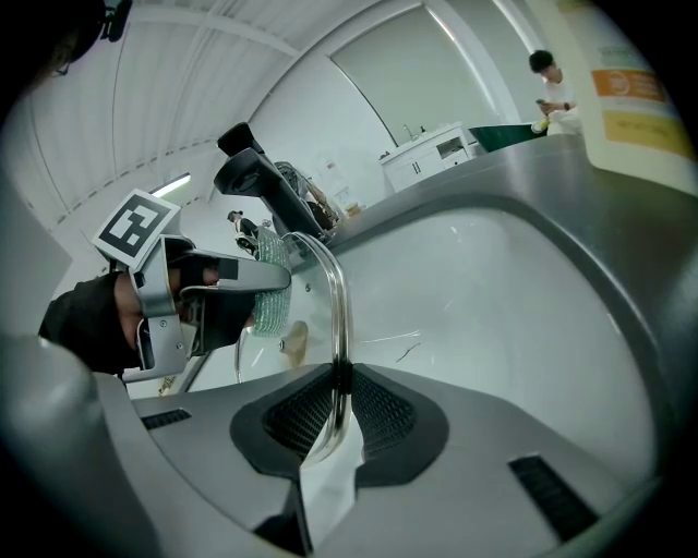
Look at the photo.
Looking at point [204, 319] and point [214, 161], what sits nearer the lens is point [204, 319].
Looking at point [447, 355] and point [232, 270], what sits nearer the lens is point [232, 270].
Looking at point [382, 340] and point [482, 359], what sits nearer the lens is point [482, 359].
